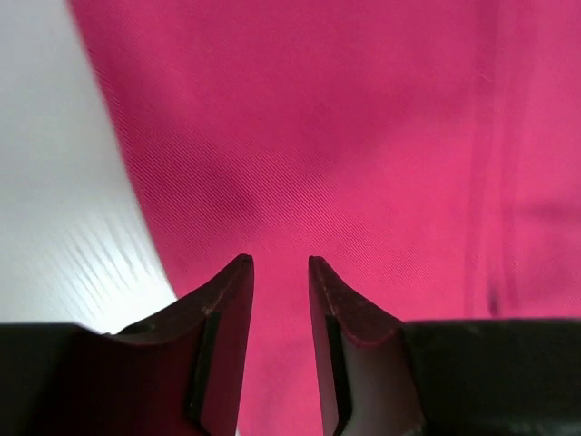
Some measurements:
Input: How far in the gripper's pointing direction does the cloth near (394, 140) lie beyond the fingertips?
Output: 8 centimeters
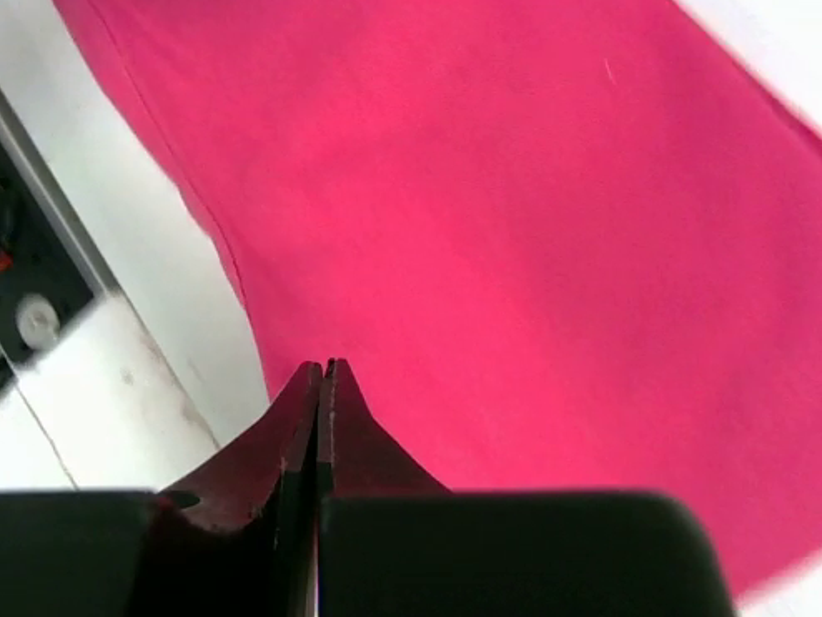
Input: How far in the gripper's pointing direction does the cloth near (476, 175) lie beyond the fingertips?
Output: 16 centimeters
